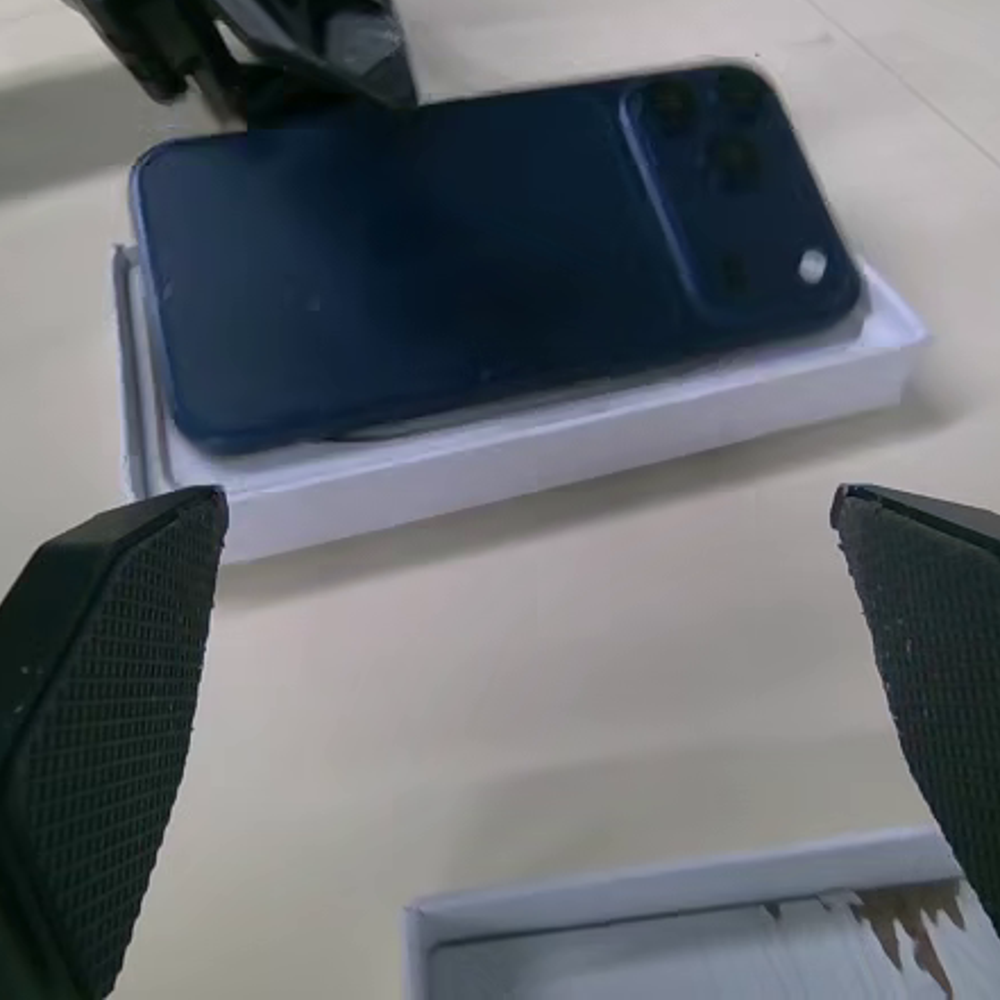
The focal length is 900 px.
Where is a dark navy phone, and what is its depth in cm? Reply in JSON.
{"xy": [311, 329], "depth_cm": 19.3}
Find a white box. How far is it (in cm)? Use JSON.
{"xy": [300, 495], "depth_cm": 18.4}
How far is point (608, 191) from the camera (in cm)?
21.3
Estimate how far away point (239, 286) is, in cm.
19.5
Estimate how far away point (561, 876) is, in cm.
14.6
